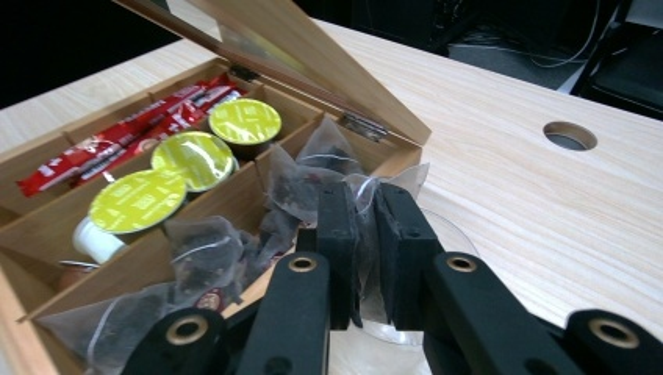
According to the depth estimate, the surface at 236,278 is 0.185 m from the camera.
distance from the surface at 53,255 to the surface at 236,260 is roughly 0.127 m
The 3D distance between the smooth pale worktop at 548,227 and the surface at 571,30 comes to 1.951 m.
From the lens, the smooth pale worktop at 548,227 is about 0.273 m away.
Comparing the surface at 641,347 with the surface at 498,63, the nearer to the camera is the surface at 641,347.
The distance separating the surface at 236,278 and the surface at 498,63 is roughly 1.959 m.
